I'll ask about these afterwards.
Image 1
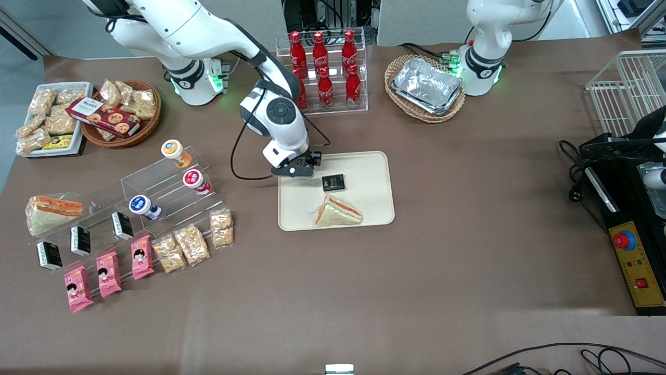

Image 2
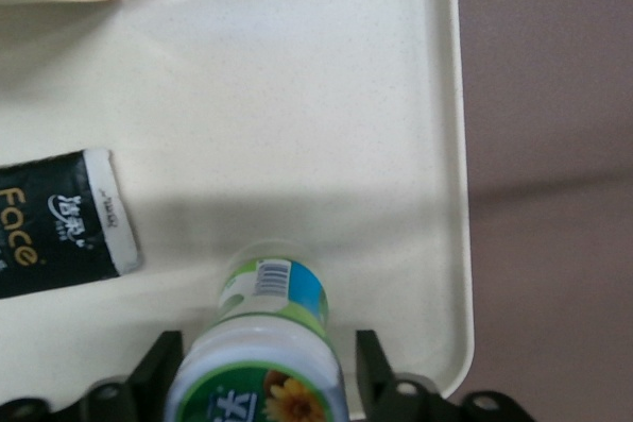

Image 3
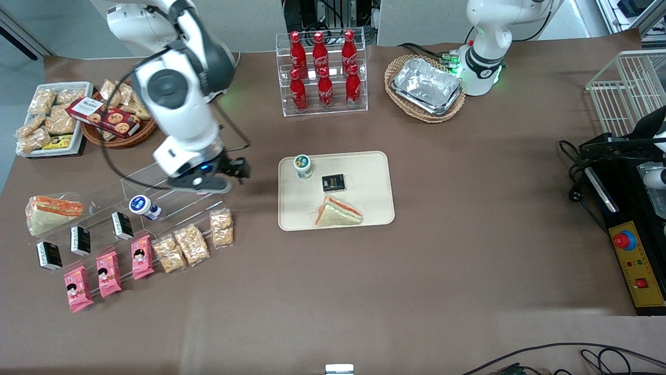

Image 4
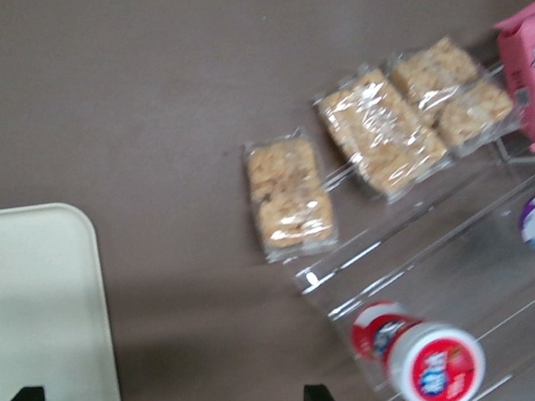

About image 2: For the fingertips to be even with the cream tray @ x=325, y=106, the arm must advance 3.6 centimeters.
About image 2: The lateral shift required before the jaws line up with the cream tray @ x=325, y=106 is 2.2 centimeters right.
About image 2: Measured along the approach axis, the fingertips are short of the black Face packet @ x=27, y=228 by 1.0 centimeters.
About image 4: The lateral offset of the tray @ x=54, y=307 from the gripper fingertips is 13.6 centimeters left.
